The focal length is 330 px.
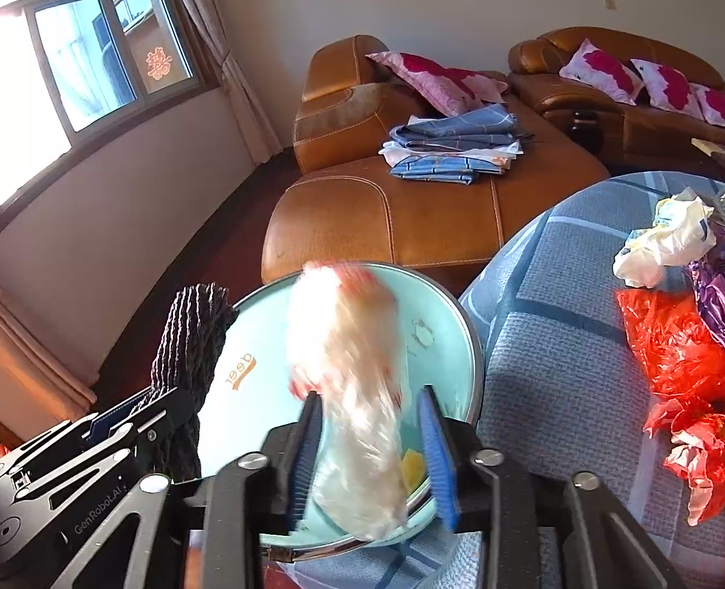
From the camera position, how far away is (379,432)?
11.4 centimetres

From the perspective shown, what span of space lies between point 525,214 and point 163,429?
77.0cm

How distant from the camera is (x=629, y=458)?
99 mm

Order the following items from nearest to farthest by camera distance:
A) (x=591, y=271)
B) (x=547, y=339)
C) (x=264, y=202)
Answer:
(x=547, y=339) → (x=591, y=271) → (x=264, y=202)

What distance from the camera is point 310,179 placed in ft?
3.357

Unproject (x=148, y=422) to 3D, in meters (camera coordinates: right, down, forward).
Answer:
(-0.101, 0.058, 0.126)

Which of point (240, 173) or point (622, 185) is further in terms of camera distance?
point (240, 173)

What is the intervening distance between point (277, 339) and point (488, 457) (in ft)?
0.840

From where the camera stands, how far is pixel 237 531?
0.166 feet

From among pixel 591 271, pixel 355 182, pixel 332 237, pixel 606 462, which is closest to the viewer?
pixel 606 462

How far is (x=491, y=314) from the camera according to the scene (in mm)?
203

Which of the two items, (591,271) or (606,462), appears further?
(591,271)

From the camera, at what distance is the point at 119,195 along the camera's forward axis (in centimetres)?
126.0

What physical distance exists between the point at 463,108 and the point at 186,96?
1679 mm

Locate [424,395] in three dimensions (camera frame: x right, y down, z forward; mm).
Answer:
(22, 35, 112)

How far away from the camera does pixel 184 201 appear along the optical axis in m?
1.719

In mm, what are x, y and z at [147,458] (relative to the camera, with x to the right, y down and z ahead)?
(-91, 67, 107)

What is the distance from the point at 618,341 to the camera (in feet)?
0.468

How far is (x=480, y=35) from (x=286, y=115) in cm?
161.2

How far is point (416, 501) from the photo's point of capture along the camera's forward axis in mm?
128

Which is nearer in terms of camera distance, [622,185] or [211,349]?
[211,349]

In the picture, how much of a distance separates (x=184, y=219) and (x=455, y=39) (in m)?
2.178

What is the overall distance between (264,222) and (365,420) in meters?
1.914
